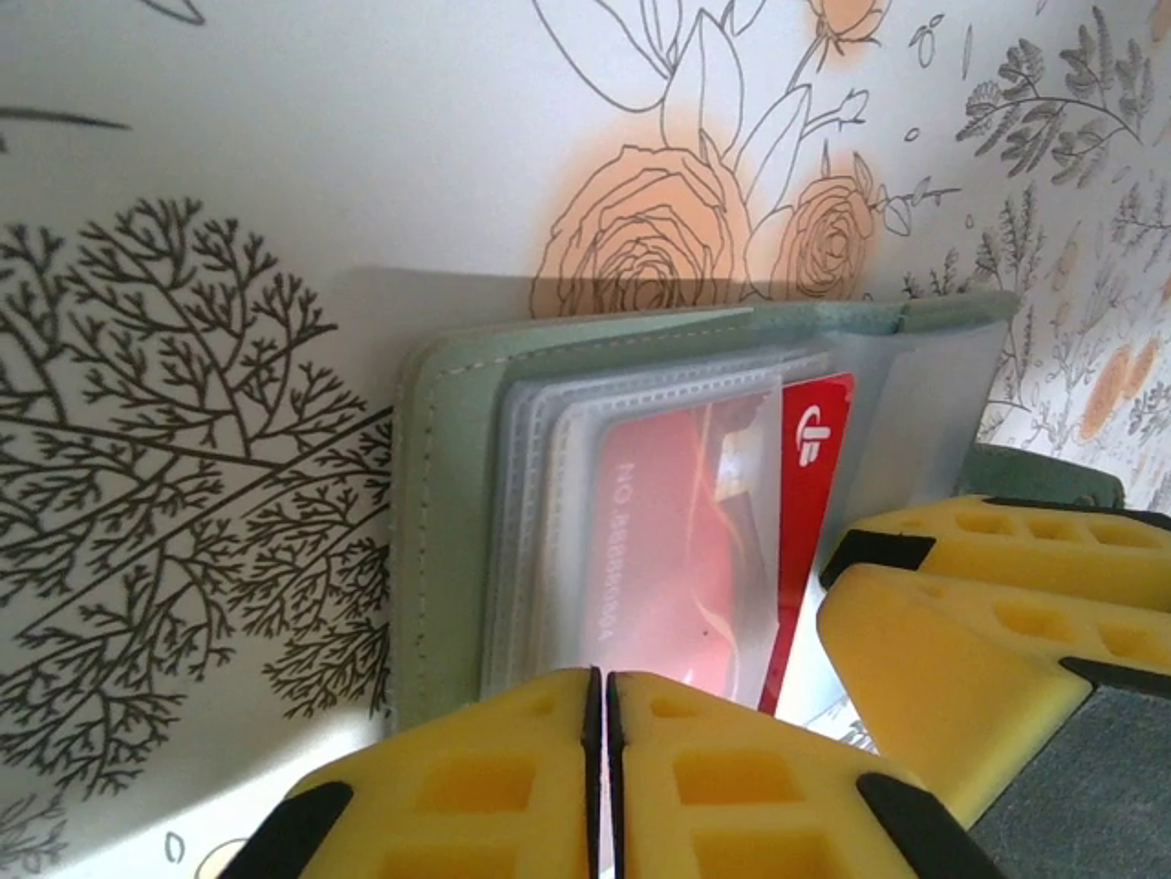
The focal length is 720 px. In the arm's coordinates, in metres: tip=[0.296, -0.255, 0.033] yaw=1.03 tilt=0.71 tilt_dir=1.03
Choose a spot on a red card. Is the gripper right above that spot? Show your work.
Red card: pixel (815, 407)
Spot straight below the gripper: (578, 678)
Gap right in the picture ≈ 0.047 m
Gap up in the picture ≈ 0.027 m
Picture right, in the arm's axes = (cos(yaw), sin(yaw)) = (cos(1.03), sin(1.03)) = (0.515, 0.857)
Picture up, in the arm's axes = (-sin(yaw), cos(yaw)) = (-0.857, 0.515)
Move = gap right × picture right + gap up × picture up = 0.047 × (0.515, 0.857) + 0.027 × (-0.857, 0.515) = (0.001, 0.054) m
Target = tip + move = (0.296, -0.255) + (0.001, 0.054) = (0.297, -0.201) m
Distance to move = √(0.001² + 0.054²) = 0.054 m
Lined up (within 0.02 m)? 0.054 ≥ 0.02, so no
